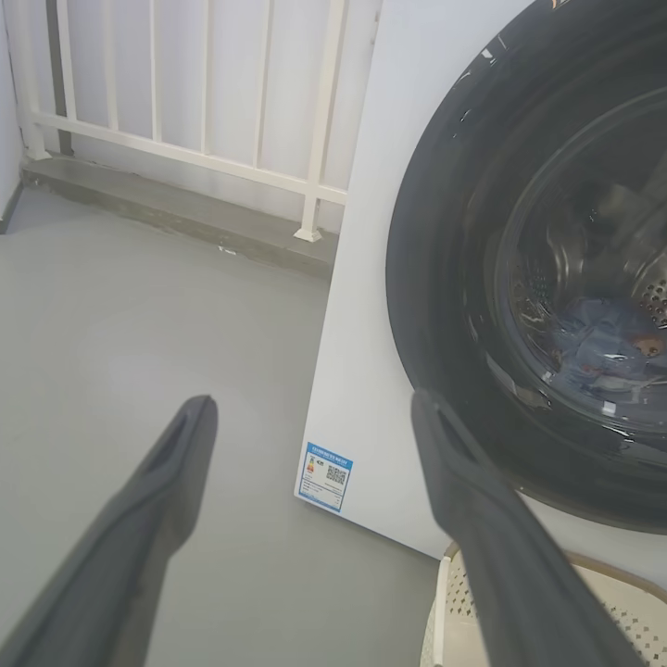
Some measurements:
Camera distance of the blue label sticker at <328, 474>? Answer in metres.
Roughly 0.614 m from the viewpoint.
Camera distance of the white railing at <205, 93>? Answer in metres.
Roughly 1.256 m from the viewpoint.
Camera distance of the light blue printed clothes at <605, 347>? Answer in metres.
Roughly 0.474 m from the viewpoint.
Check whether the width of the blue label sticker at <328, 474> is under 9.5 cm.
Yes
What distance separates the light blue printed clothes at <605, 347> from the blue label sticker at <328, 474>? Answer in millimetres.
It's about 366 mm.
